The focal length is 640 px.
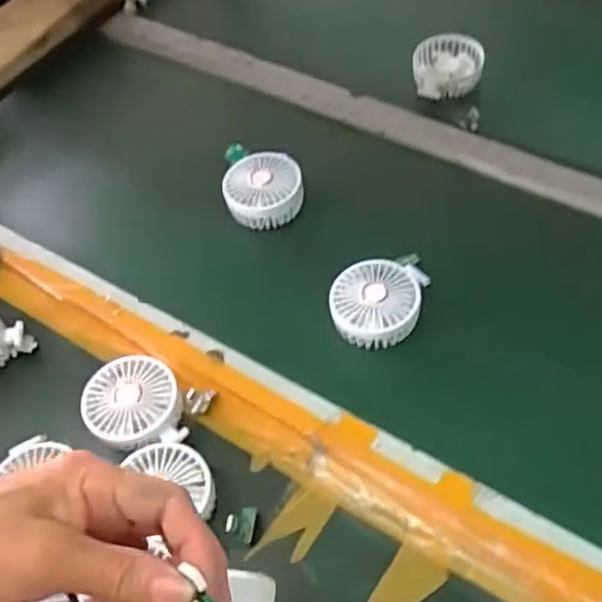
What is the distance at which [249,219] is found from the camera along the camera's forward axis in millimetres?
742

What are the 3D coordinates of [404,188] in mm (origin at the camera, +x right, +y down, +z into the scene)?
(137, -142, 854)

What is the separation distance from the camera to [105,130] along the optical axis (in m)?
1.130

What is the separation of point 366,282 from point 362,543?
0.249 metres

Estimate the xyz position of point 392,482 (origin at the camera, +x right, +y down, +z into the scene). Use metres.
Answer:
(0.081, 0.161, 0.549)

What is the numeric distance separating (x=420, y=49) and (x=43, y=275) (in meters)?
0.509

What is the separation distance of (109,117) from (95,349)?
0.551 metres

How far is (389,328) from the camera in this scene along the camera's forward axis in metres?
0.601

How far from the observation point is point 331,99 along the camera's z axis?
2.781ft

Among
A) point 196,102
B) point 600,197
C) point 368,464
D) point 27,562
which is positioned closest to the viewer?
point 27,562

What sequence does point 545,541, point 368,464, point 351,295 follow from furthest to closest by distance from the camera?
point 351,295 > point 368,464 > point 545,541

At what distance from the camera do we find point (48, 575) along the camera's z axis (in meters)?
0.243

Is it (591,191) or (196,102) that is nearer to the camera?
(591,191)

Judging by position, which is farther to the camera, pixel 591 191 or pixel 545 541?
pixel 591 191

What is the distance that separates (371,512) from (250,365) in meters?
0.190

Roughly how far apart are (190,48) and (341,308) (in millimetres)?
512

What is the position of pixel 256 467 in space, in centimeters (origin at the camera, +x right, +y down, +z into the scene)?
(-4.1, 15.6, 58.4)

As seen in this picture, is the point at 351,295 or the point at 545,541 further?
the point at 351,295

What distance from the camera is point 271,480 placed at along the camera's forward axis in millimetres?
588

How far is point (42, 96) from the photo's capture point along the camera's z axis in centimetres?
112.5

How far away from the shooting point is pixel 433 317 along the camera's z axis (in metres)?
0.735

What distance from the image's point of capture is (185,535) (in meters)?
0.265

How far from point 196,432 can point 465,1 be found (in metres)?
1.066
